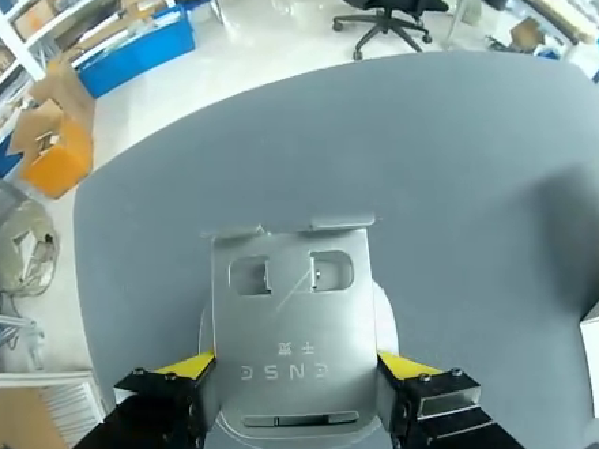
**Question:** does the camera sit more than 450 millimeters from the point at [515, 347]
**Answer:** No.

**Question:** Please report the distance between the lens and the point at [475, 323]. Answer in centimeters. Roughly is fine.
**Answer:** 21

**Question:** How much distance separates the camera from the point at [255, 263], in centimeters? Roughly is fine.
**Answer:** 12

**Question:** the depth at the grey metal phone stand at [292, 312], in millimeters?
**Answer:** 105

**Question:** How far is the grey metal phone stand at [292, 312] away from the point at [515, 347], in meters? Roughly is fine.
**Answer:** 0.24

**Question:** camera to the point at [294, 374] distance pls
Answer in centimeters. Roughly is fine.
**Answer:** 10

